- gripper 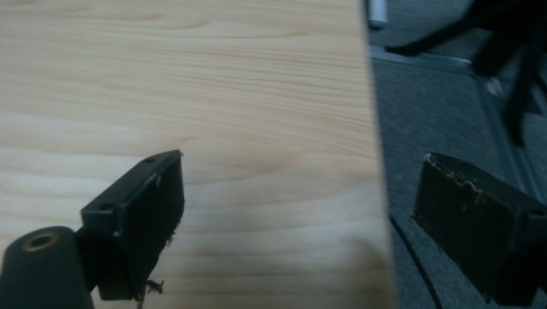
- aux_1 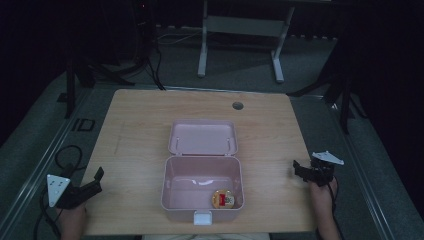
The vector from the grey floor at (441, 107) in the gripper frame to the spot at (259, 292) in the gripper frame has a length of 98.4 cm.
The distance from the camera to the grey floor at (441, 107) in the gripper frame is 90.4 cm.
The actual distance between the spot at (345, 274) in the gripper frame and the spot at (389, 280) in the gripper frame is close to 1.7 cm.
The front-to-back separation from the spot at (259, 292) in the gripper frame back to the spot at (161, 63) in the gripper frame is 6.4 cm.
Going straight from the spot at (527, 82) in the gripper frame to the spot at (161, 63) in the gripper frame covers 101.9 cm.
